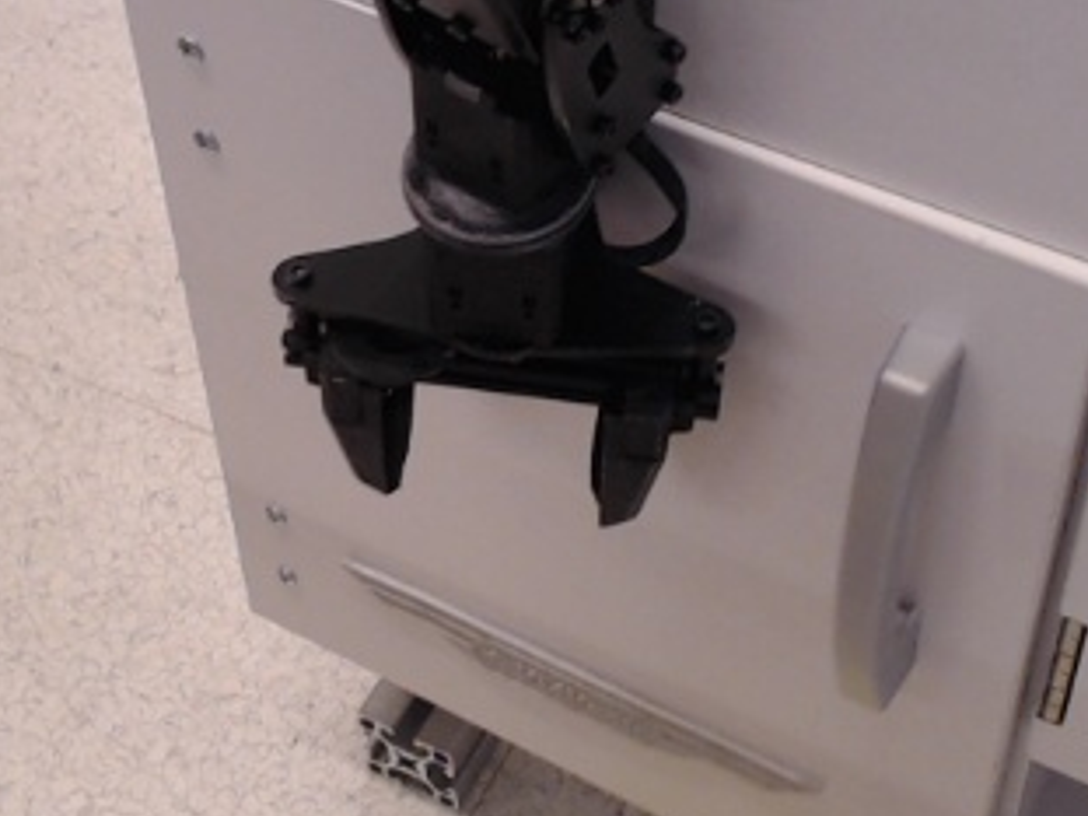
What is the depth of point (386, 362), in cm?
48.8
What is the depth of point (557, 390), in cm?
49.0
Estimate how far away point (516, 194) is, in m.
0.42
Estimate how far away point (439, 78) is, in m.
0.41
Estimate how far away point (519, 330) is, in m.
0.46
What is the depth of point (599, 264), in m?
0.48
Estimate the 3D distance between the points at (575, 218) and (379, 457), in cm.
10.4
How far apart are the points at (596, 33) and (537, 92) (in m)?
0.03
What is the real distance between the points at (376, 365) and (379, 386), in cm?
0.6
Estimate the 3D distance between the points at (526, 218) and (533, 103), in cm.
3.0
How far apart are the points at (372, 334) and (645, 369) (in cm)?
6.3
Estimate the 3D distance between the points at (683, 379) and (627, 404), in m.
0.02
